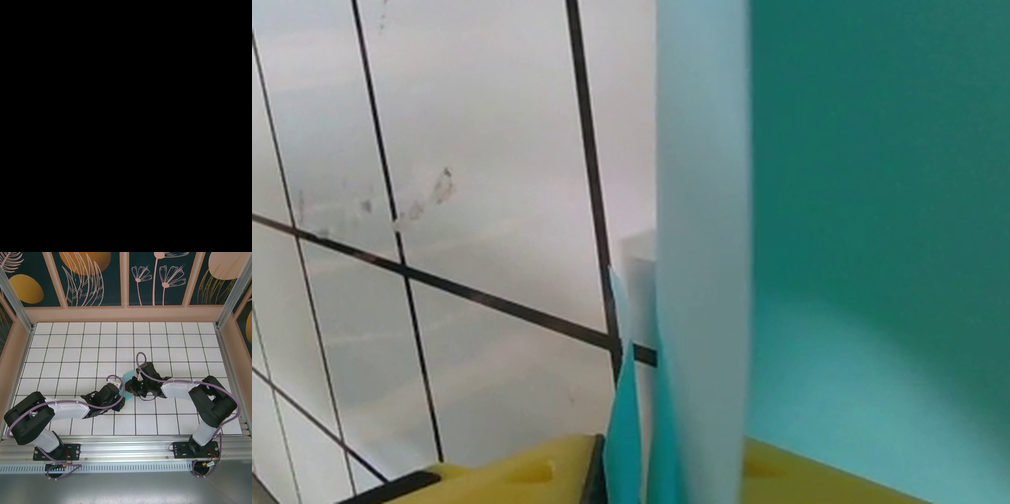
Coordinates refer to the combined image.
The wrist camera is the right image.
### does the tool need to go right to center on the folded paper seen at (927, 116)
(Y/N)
Y

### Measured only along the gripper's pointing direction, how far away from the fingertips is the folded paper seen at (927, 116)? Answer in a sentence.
To be level with the folded paper seen at (927, 116), the gripper must still advance 2.1 centimetres.

